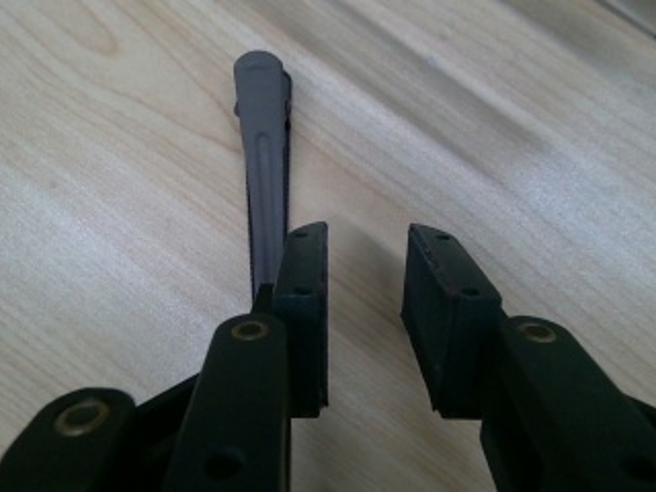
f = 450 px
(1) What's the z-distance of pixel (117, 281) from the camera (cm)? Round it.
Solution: 12 cm
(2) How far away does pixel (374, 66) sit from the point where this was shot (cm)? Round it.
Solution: 12 cm
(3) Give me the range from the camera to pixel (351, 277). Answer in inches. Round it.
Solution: 5 in
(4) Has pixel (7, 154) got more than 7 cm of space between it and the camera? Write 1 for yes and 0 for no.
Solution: 1
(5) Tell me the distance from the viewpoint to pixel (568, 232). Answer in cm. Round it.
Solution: 11 cm
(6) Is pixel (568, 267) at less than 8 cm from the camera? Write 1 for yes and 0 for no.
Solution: 0
